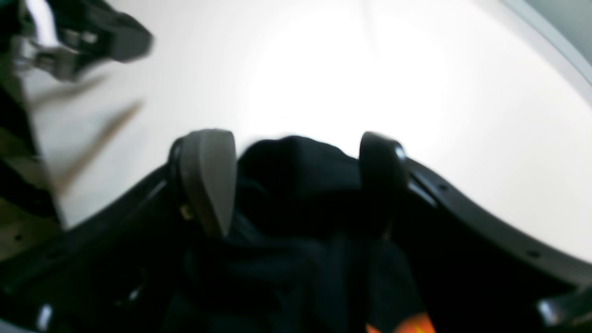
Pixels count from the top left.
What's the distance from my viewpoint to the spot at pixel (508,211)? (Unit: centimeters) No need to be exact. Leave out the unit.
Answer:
27
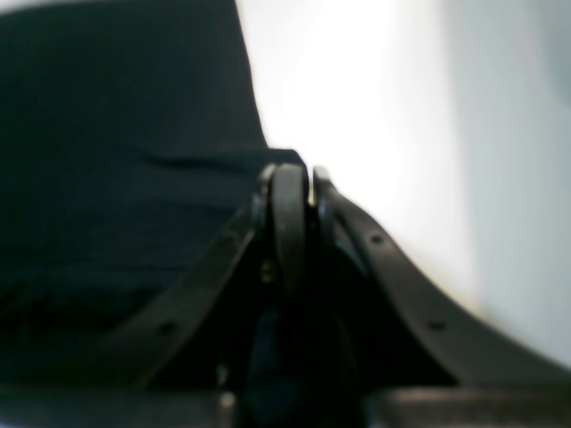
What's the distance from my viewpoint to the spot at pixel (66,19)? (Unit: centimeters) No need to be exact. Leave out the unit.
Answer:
19
